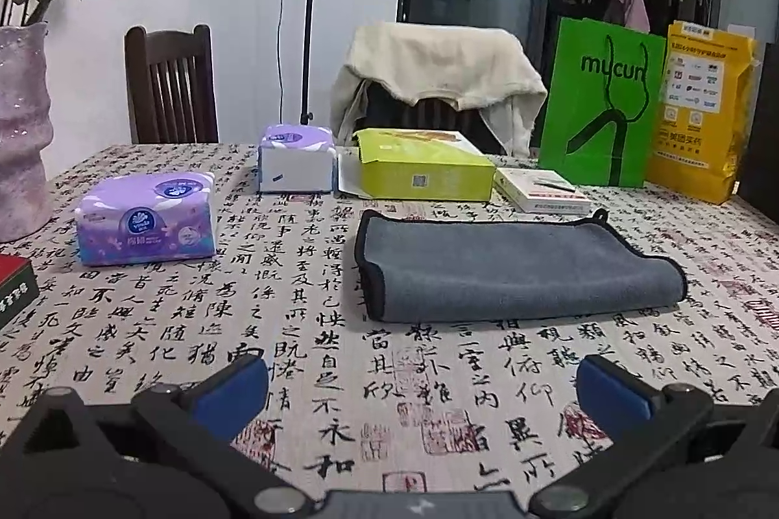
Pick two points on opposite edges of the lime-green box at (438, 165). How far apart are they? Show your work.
True size ≈ 16.8 cm
Edge pixels: (360, 163), (494, 167)
Size in the image = √((494 - 360)² + (167 - 163)²) = 134 px
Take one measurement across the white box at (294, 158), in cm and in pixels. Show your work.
True size ≈ 9.8 cm
Edge pixels: (258, 158), (336, 158)
Size in the image = 336 - 258 = 78 px
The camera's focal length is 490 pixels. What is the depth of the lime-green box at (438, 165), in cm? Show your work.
Distance = focal length × true size / size in the image = 490 × 16.8 / 134 = 61.4 cm
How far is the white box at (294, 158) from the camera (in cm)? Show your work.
Distance = focal length × true size / size in the image = 490 × 9.8 / 78 = 61.6 cm
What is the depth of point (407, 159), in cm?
59.6
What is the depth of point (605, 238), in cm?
50.7
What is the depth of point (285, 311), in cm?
35.6
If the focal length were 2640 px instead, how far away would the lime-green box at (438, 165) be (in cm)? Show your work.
Distance = focal length × true size / size in the image = 2640 × 16.8 / 134 = 331.0 cm
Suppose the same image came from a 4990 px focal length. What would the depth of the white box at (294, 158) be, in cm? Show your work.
Distance = focal length × true size / size in the image = 4990 × 9.8 / 78 = 626.9 cm
